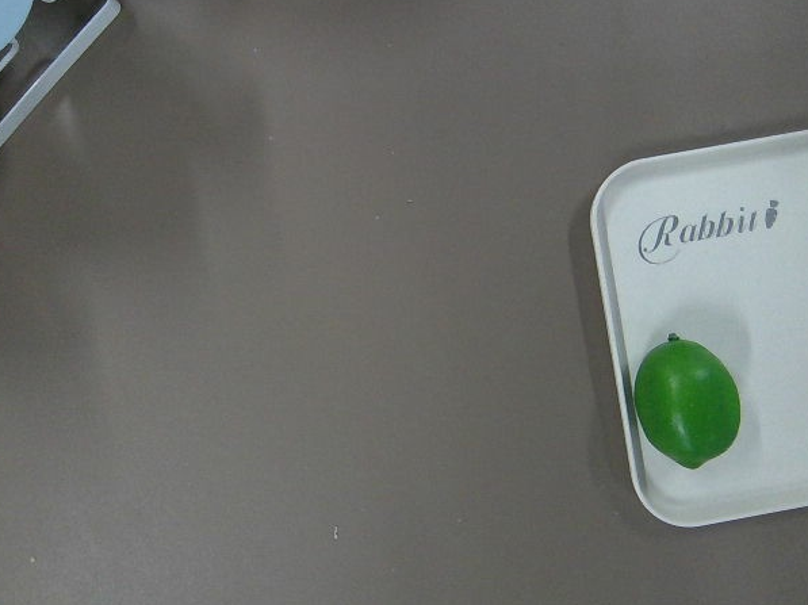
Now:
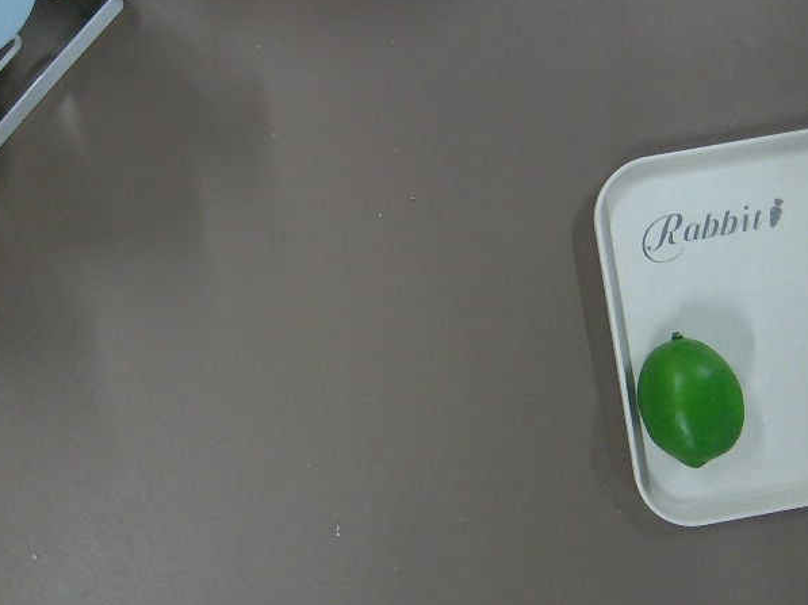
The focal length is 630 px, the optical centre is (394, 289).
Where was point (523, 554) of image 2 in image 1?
[521, 555]
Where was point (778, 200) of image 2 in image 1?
[774, 202]
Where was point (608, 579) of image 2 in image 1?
[606, 581]
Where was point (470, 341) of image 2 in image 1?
[467, 343]
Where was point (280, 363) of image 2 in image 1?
[278, 365]
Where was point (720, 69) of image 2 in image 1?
[716, 71]
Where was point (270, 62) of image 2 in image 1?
[267, 65]
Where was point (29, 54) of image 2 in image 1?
[26, 57]
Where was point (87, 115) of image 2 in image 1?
[85, 118]
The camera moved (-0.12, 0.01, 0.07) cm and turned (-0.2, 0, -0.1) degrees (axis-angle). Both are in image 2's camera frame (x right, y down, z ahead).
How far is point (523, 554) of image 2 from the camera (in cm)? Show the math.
In image 1: (521, 555)
Lens distortion: small
With the camera's turn undone = (521, 555) rotated by (0.2, 0, 0.1) degrees = (520, 553)
Shift in x = 520 - 523 = -3 px, too small to triangulate
Depth by eye ≈ 38.6 cm
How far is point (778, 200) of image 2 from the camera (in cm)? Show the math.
In image 1: (774, 202)
Lens distortion: small
With the camera's turn undone = (774, 202) rotated by (0.2, 0, 0.1) degrees = (774, 200)
Shift in x = 774 - 778 = -4 px, too small to triangulate
Depth by eye ≈ 37.5 cm
